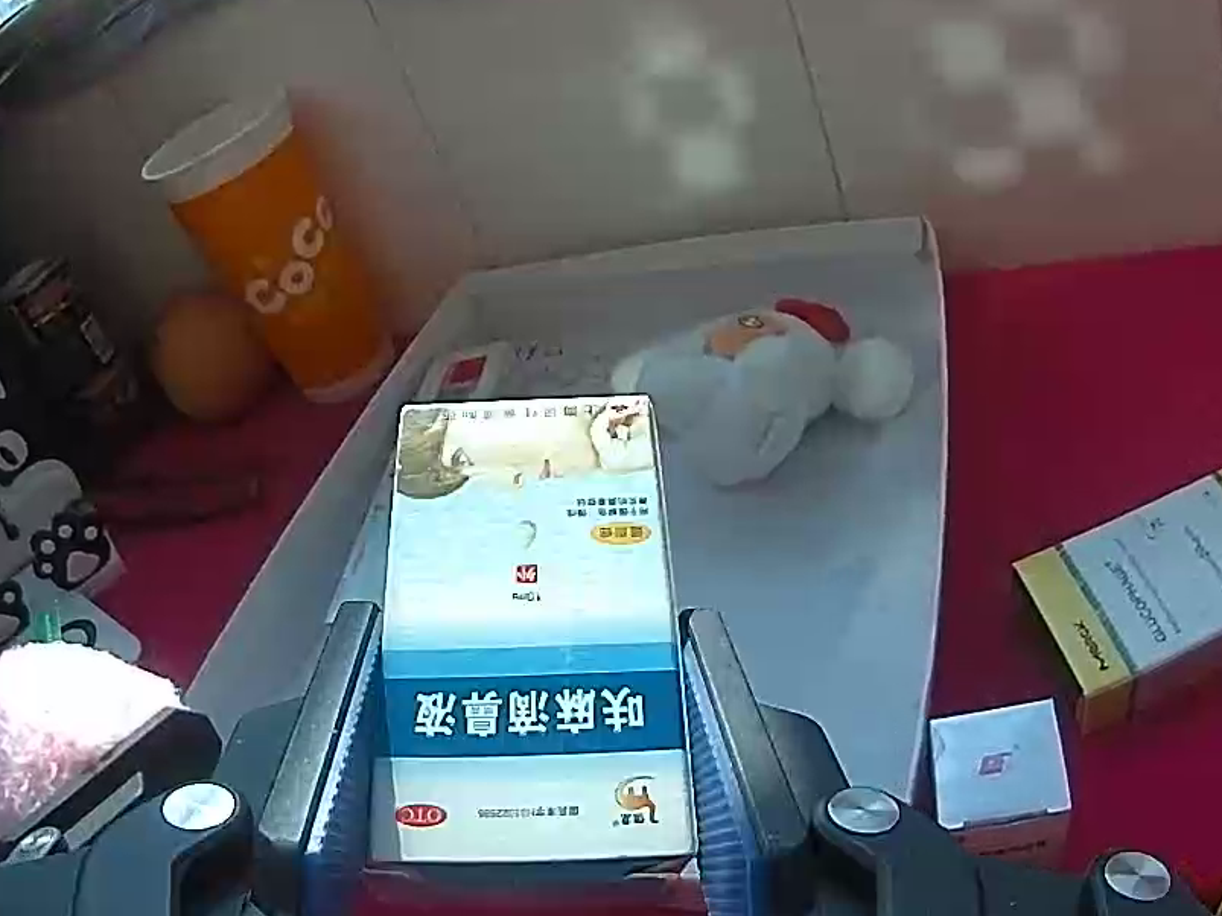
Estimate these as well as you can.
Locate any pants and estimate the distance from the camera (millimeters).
Pants not found
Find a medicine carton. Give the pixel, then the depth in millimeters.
(530, 623), 111 mm
